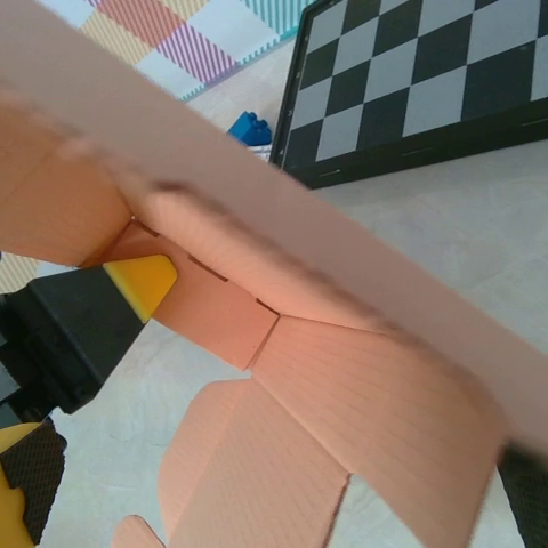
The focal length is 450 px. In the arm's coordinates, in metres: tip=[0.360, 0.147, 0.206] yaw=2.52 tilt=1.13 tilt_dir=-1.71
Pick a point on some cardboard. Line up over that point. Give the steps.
Cardboard: at (378, 362)
Going straight down, the gripper lands at: (372, 455)
Gap right in the picture ≈ -0.001 m
Gap up in the picture ≈ 0.027 m
Picture right, in the arm's axes = (cos(yaw), sin(yaw)) = (cos(2.52), sin(2.52)) = (-0.813, 0.582)
Picture up, in the arm's axes = (-sin(yaw), cos(yaw)) = (-0.582, -0.813)
Move = gap right × picture right + gap up × picture up = -0.001 × (-0.813, 0.582) + 0.027 × (-0.582, -0.813) = (-0.015, -0.023) m
New position = tip + move = (0.360, 0.147) + (-0.015, -0.023) = (0.345, 0.124) m
Distance to move = √((-0.015)² + (-0.023)²) = 0.027 m
Already lined up (within 0.02 m)? 0.027 ≥ 0.02, so no
